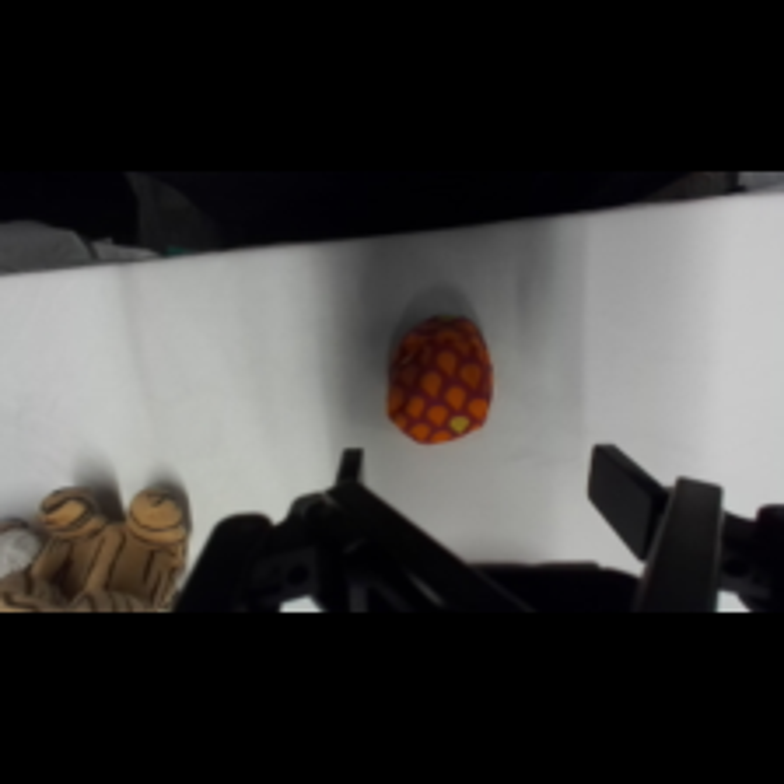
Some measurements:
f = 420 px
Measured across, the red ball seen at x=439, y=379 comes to 2.1in.
